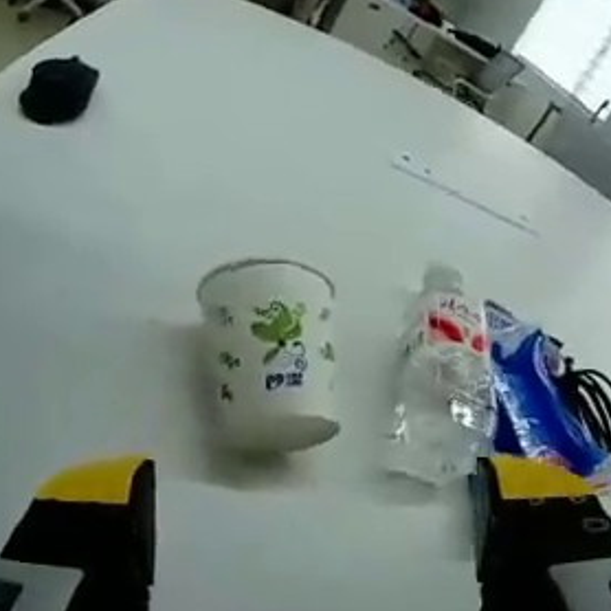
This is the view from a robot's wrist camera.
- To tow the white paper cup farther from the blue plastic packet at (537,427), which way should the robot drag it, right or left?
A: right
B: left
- B
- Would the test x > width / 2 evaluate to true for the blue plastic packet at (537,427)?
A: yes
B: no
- A
